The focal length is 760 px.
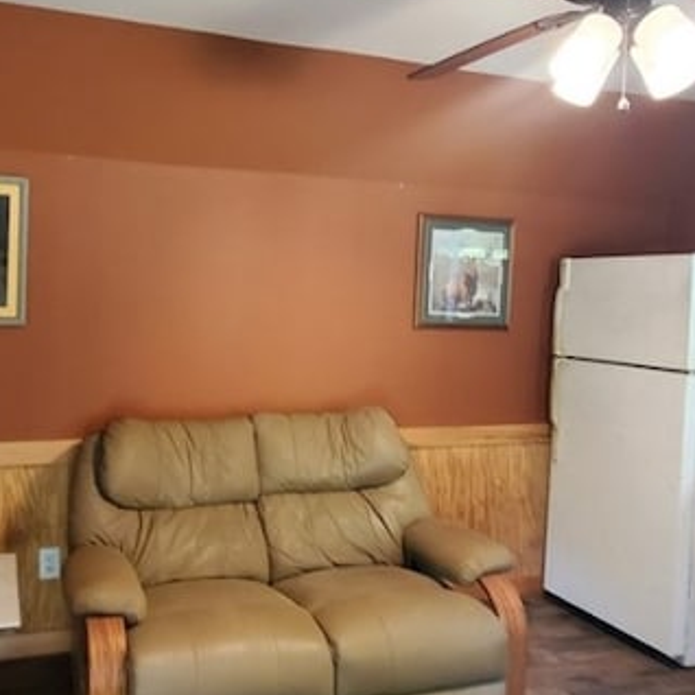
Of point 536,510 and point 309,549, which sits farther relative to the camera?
point 536,510

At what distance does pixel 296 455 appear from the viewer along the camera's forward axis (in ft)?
9.91

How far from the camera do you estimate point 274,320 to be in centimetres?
332

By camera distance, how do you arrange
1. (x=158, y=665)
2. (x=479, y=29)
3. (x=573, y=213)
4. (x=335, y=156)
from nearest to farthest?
(x=158, y=665) → (x=479, y=29) → (x=335, y=156) → (x=573, y=213)

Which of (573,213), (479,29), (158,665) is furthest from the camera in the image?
(573,213)

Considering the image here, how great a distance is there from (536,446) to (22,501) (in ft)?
8.17

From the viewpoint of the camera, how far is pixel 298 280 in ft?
11.0

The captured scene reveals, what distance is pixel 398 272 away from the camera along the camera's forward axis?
11.8 ft

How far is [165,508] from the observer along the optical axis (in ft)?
9.02

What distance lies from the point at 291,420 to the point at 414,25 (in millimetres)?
1552

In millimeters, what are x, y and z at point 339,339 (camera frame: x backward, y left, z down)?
(-3471, 53, -39)

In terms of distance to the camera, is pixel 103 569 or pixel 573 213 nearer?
pixel 103 569

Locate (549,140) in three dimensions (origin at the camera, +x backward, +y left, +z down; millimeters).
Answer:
(-3633, -897, -953)

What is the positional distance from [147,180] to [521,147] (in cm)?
172

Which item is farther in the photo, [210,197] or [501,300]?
[501,300]

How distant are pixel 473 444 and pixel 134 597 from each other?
2084 mm

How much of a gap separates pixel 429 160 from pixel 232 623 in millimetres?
2182

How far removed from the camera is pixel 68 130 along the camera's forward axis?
273 centimetres

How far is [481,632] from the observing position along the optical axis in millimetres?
2542

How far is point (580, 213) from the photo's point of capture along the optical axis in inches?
158

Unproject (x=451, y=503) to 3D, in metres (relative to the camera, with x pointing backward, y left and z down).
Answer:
(-3.81, -0.47, 0.75)

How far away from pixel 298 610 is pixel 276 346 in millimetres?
1233

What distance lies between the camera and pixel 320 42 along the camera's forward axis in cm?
285
